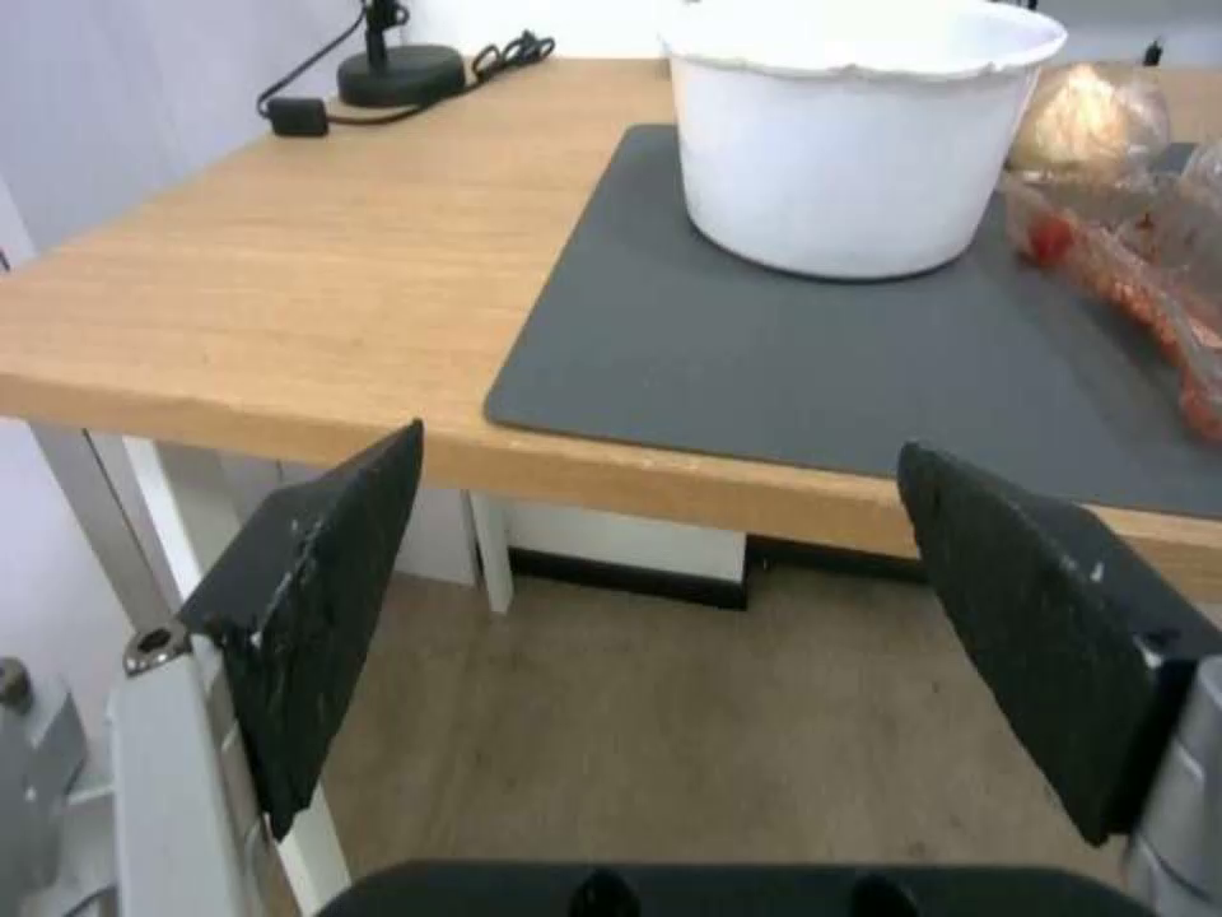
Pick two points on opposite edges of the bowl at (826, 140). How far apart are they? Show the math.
Actual span ≈ 18.2 cm
Edge pixels: (679, 140), (1012, 140)
Span in the image = 1012 − 679 = 333 px
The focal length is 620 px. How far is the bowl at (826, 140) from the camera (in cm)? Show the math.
Distance = focal length × actual span ÷ span in the image = 620 × 18.2 ÷ 333 = 33.9 cm
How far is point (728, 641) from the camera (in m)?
1.188
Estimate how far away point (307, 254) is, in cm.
41.2
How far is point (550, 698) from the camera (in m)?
1.127
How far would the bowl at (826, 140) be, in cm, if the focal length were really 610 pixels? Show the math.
Distance = focal length × actual span ÷ span in the image = 610 × 18.2 ÷ 333 = 33.3 cm
